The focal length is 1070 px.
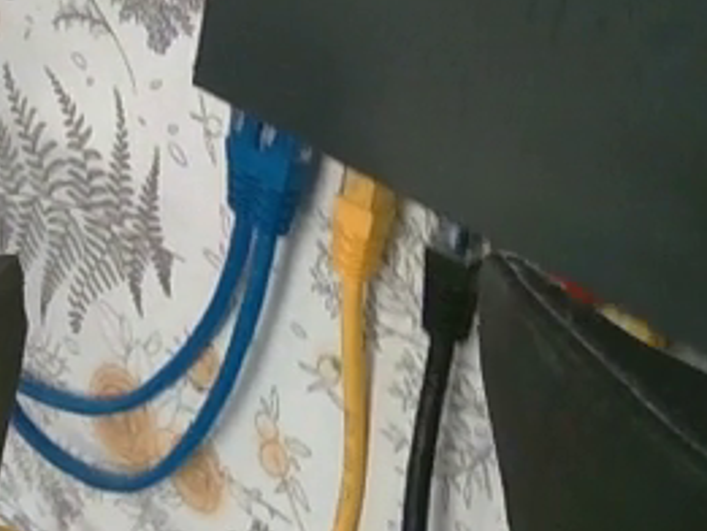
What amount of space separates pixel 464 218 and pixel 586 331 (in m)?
0.112

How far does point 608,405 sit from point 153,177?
26.2cm

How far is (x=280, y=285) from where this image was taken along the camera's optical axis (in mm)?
312

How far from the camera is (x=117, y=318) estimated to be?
37.2cm

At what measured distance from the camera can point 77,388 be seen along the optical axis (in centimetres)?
40.0

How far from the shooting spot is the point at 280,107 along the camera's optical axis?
0.259m

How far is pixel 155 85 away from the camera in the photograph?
1.085ft

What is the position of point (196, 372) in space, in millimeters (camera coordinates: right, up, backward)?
(-51, -34, -348)

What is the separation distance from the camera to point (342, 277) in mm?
276

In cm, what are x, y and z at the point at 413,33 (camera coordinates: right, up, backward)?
(1.3, 5.0, -22.6)

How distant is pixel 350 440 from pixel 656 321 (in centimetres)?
11.4

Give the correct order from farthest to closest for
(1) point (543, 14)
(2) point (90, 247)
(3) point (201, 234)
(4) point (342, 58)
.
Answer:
(2) point (90, 247), (3) point (201, 234), (4) point (342, 58), (1) point (543, 14)

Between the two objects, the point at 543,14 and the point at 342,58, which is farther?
the point at 342,58

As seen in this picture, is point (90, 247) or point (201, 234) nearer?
point (201, 234)

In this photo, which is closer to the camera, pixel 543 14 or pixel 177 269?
pixel 543 14

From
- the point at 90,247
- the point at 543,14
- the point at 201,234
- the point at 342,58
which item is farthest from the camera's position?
the point at 90,247

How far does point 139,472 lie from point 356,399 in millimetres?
111

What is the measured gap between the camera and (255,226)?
0.288m

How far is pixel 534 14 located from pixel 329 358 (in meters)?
0.130

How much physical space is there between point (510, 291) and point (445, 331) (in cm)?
11.9

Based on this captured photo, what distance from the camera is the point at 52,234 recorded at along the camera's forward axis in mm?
391

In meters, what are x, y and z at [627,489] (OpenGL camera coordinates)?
(0.023, -0.019, -0.095)

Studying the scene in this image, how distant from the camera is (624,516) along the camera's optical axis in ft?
0.314
